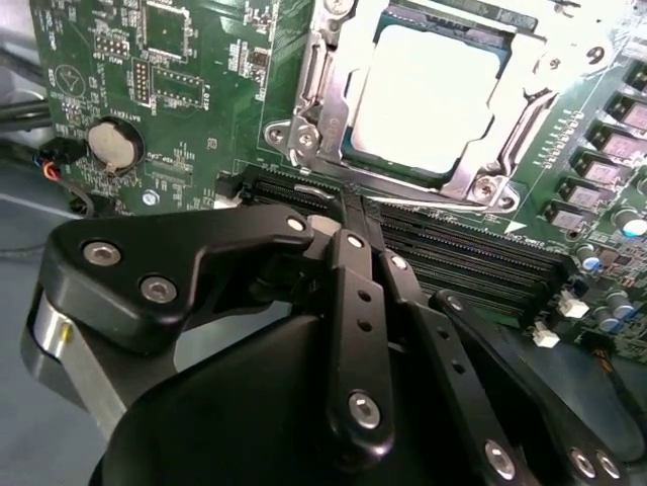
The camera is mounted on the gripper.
Less than 130 mm between the lens and point (581,376)? -> No
In three-dimensional space, how far apart are point (283,343) and point (262,57)? -> The segment joining point (283,343) and point (262,57) has a length of 106 mm.
Kindly provide the distance between point (581,376) and point (165,113). -> Going straight from point (581,376) to point (165,113) covers 215 mm.
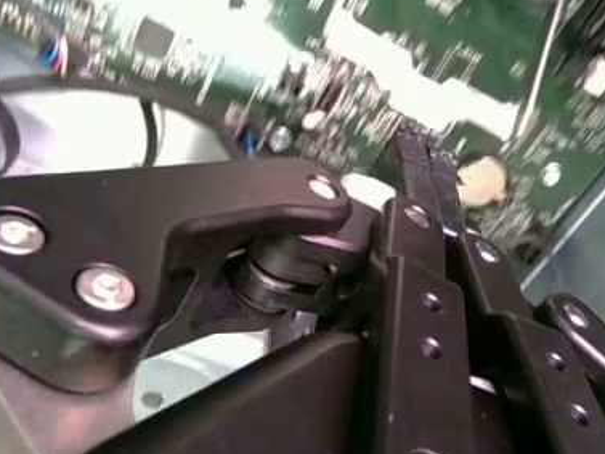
Less than 30 mm between the lens and point (450,449)? -> No
In three-dimensional space, how far apart are point (480,289) and point (345,130)? -> The segment joining point (480,289) and point (345,130) has a length of 127 mm.
Kindly provide the distance between point (602,241) and point (450,449). -> Going straight from point (602,241) to point (450,449) covers 177 mm.
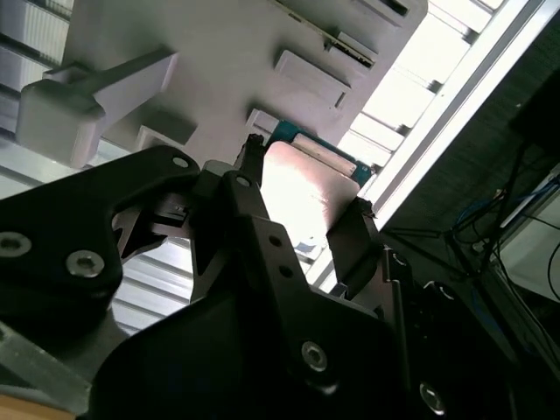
Less than 300 mm between the lens and point (31,100)? -> Yes
In three-dimensional space, how far apart are point (213,194) and point (388,87)? -> The segment joining point (213,194) and point (388,87) has a length of 214 mm.
Kindly provide the distance between point (261,281) and point (31,100). -> Going straight from point (261,281) to point (31,100) covers 127 mm.
